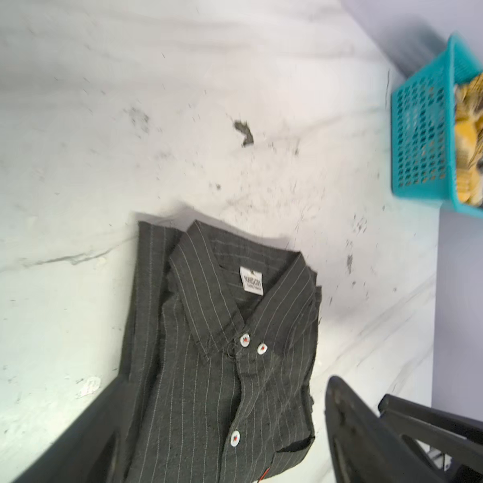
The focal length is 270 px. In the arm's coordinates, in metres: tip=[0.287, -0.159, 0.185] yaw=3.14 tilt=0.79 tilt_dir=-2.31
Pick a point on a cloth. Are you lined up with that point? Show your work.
Cloth: pixel (223, 351)
Going straight down, the gripper lands at: (118, 317)
Offset right in the picture: about 0.080 m
Offset up in the picture: about -0.030 m
Picture right, in the arm's axes = (cos(yaw), sin(yaw)) = (cos(3.14), sin(3.14)) = (-1.000, 0.002)
Picture up, in the arm's axes = (-sin(yaw), cos(yaw)) = (-0.002, -1.000)
Move = offset right * picture right + offset up * picture up = 0.080 * (-1.000, 0.002) + (-0.030) * (-0.002, -1.000) = (-0.080, 0.030) m
Goal = tip + move = (0.287, -0.159) + (-0.080, 0.030) = (0.207, -0.129) m
Length of the move = sqrt((-0.080)^2 + 0.030^2) = 0.085 m
Lined up (within 0.02 m)? 0.085 >= 0.02, so no
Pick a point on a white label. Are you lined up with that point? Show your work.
White label: pixel (252, 277)
Going straight down, the gripper lands at: (118, 317)
Offset right in the picture: about 0.120 m
Offset up in the picture: about 0.030 m
Picture right, in the arm's axes = (cos(yaw), sin(yaw)) = (cos(3.14), sin(3.14)) = (-1.000, 0.002)
Picture up, in the arm's axes = (-sin(yaw), cos(yaw)) = (-0.002, -1.000)
Move = offset right * picture right + offset up * picture up = 0.120 * (-1.000, 0.002) + 0.030 * (-0.002, -1.000) = (-0.120, -0.030) m
Goal = tip + move = (0.287, -0.159) + (-0.120, -0.030) = (0.167, -0.189) m
Length of the move = sqrt((-0.120)^2 + (-0.030)^2) = 0.124 m
Lined up (within 0.02 m)? 0.124 >= 0.02, so no
